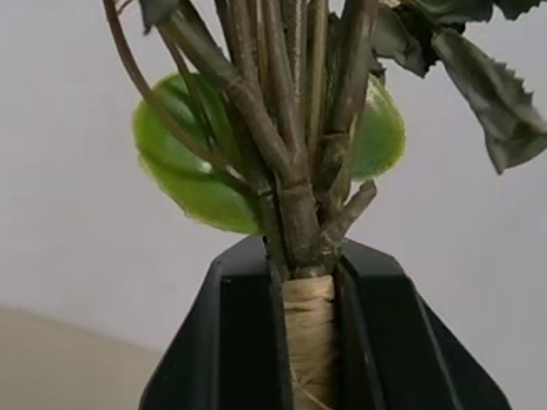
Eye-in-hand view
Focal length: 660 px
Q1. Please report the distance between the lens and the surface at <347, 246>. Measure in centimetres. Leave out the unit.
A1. 9.0

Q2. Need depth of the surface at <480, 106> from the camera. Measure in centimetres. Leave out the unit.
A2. 11.4

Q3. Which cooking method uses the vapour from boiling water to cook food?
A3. Steaming.

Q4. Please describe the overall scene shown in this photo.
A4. A bundle of brown stems with dark green leaves rises in front of the camera, with its lower part wrapped in a tan, fibrous material. Dark gripper fingers are at the bottom of the view, and a glossy green object is partly hidden behind the stems. The background is a plain, pale surface with a beige area at the lower left.

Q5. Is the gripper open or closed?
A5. Closed around the stems.

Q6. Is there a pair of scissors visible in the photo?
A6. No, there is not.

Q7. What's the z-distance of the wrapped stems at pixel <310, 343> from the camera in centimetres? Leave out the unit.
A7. 8.3

